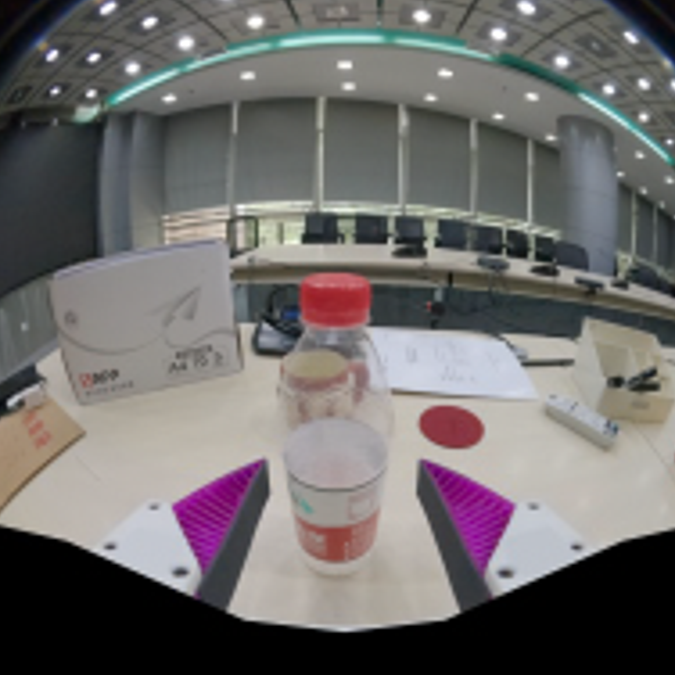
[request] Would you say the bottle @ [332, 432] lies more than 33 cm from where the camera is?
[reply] No.
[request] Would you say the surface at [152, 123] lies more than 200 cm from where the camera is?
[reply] Yes.
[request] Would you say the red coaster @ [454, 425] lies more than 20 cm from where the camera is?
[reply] Yes.
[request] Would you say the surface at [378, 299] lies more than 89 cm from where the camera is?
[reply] Yes.
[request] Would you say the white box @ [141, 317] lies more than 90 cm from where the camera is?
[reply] No.
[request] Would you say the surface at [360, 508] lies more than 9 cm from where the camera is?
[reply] Yes.
